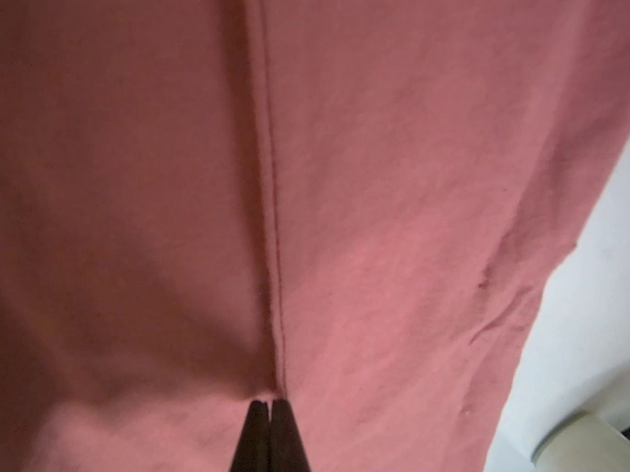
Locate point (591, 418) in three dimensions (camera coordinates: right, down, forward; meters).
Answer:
(0.213, 0.135, 0.273)

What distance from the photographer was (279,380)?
9.9 centimetres

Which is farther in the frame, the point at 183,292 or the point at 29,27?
the point at 183,292

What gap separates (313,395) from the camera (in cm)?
10.9

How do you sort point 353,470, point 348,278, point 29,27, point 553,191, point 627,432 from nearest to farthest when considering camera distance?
point 29,27 → point 348,278 → point 553,191 → point 353,470 → point 627,432

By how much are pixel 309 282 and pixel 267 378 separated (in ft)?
0.114

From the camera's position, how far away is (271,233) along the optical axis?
0.256 ft

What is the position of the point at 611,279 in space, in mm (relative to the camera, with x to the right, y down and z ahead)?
(152, 21, 184)

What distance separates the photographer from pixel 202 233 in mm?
71

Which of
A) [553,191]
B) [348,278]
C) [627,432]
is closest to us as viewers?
[348,278]

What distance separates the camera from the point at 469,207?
104 mm

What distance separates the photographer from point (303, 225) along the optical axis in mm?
81

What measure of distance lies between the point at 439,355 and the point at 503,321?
33mm

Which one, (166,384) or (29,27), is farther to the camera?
(166,384)

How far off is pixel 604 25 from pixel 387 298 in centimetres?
9.2

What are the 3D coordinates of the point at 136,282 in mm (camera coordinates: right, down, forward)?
(-44, 11, 69)

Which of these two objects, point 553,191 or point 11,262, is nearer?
point 11,262

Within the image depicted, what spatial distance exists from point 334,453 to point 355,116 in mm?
125

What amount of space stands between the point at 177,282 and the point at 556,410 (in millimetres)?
293

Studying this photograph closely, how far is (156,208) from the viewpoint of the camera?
64 millimetres

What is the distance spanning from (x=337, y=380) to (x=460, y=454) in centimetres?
13.0

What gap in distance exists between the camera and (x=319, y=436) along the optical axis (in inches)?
4.74

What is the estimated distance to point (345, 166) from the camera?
7.9 centimetres
